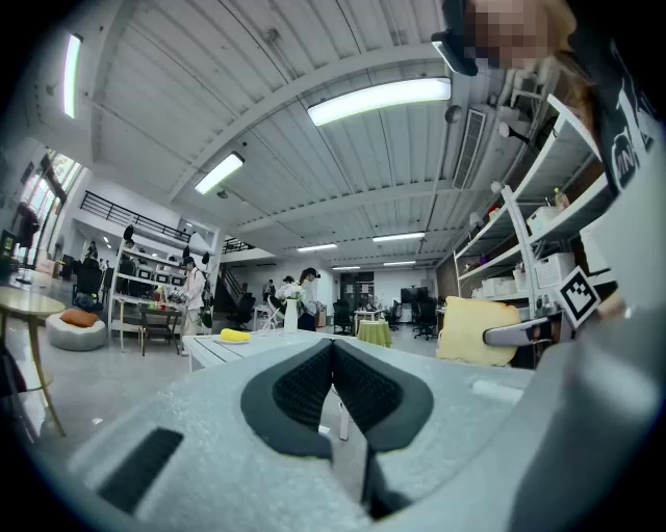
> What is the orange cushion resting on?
The orange cushion is resting on a round, light grey pouf-like seat.
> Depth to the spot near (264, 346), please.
0.66 m
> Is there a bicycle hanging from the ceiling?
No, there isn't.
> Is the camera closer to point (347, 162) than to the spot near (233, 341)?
no
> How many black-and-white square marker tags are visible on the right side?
There is one black-and-white marker tag on the right.
